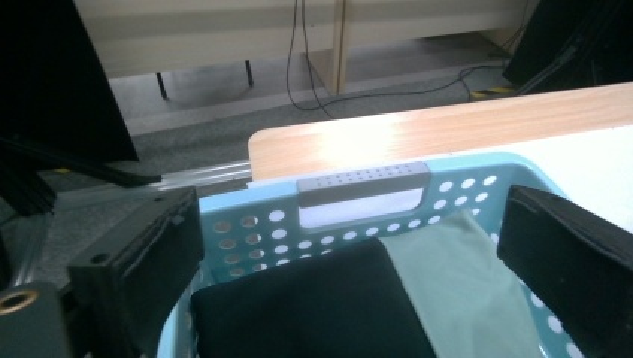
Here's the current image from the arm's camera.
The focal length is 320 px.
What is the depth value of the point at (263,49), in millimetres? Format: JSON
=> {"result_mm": 1272}
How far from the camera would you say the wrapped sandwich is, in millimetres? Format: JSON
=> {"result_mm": null}
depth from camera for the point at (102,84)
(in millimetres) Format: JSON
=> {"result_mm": 860}
